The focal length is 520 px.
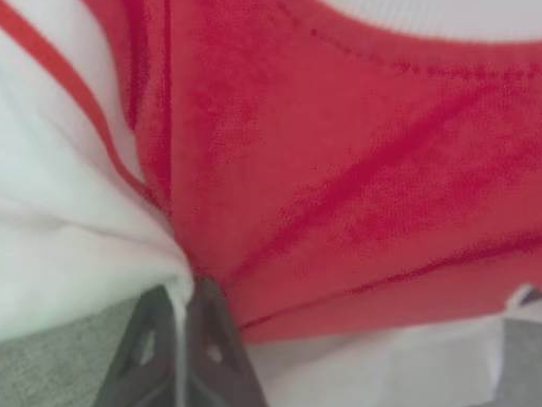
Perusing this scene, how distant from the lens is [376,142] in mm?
116

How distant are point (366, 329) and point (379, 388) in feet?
0.041

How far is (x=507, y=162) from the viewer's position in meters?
0.116

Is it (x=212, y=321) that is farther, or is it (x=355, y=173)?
(x=355, y=173)

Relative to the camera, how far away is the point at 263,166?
0.370 ft

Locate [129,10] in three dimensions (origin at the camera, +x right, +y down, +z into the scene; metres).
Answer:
(-0.031, -0.042, 0.113)

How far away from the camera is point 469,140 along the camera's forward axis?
117mm

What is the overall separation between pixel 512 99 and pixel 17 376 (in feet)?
0.403

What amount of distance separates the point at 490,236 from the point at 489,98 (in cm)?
2.9

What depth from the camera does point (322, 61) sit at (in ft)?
0.385

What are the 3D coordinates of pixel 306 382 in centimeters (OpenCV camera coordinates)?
(0.8, 3.8, 10.8)

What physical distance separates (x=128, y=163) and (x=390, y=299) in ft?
0.206

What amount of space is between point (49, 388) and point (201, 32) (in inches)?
3.34

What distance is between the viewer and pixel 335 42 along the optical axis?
11.8cm

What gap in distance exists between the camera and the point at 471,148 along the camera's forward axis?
0.117 metres

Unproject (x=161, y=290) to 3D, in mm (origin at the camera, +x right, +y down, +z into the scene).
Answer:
(-22, 17, 98)

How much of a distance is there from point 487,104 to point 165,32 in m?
0.071

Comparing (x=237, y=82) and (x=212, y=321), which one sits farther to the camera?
(x=237, y=82)

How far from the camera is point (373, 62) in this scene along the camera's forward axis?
0.118 meters

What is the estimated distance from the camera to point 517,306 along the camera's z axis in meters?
0.110

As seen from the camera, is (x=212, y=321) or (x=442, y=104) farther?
(x=442, y=104)
